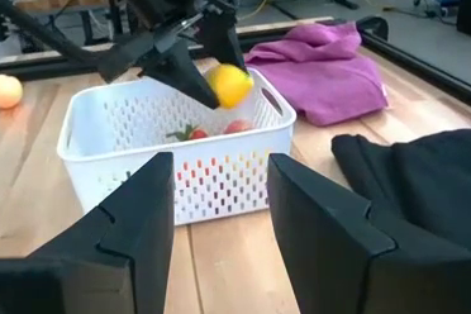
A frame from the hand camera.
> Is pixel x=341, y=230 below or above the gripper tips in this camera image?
below
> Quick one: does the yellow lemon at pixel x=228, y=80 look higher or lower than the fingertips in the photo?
higher
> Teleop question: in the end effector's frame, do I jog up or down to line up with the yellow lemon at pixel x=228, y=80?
down
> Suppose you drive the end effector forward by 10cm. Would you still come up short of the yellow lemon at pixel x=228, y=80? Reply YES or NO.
YES
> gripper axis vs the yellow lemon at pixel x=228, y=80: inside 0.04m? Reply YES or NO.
NO
